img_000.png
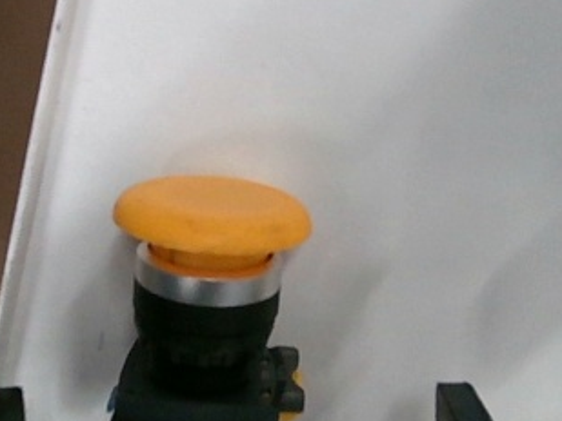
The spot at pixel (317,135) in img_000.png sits 15.1 cm from the camera.
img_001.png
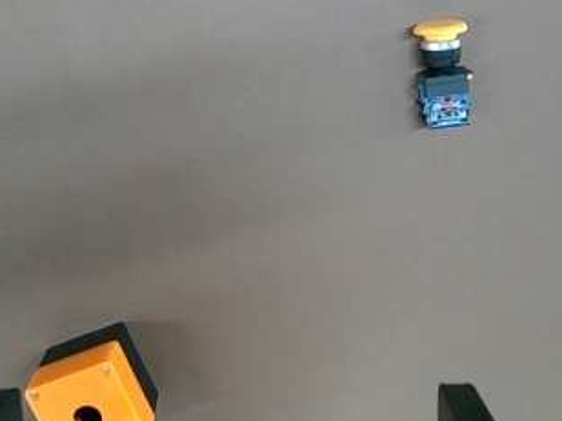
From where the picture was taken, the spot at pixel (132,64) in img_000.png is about 14.5 cm away.
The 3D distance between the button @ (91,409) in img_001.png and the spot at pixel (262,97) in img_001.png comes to 27.9 cm.
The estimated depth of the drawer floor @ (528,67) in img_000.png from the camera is 14.9 cm.
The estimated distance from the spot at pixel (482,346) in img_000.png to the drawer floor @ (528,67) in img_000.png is 6.4 cm.
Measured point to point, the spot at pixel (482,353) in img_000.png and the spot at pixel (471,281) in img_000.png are 1.7 cm apart.
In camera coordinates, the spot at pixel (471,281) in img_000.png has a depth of 16.0 cm.
